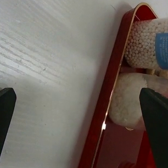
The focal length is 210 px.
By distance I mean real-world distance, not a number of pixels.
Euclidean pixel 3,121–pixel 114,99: 12.8 centimetres
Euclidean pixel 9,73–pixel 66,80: 5.7 centimetres
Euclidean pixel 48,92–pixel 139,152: 19.2 centimetres
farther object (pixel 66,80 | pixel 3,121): pixel 66,80
